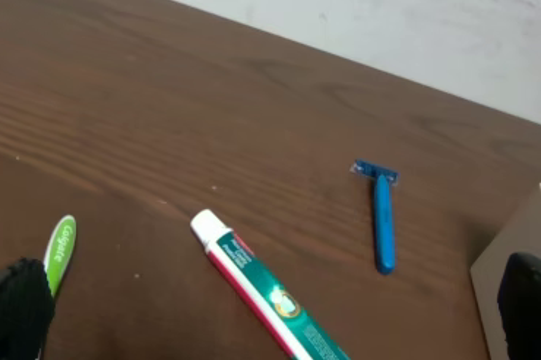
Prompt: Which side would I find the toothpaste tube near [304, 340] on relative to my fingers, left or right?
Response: Right

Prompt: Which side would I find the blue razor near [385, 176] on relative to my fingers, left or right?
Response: Right

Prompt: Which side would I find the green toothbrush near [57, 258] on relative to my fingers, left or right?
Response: Left

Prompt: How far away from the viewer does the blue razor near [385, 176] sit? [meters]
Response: Around 0.405 meters

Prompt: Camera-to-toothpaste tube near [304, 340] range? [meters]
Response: Around 0.254 meters

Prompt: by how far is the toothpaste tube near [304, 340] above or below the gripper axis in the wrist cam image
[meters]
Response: 0.149 meters down

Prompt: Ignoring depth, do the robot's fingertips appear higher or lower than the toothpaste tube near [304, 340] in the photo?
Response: Higher

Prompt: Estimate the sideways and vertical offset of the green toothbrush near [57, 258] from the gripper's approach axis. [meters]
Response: 0.111 meters left; 0.111 meters down

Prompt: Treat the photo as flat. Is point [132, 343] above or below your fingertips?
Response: Below

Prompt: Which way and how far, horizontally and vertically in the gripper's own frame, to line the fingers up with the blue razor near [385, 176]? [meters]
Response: 0.103 meters right; 0.154 meters down

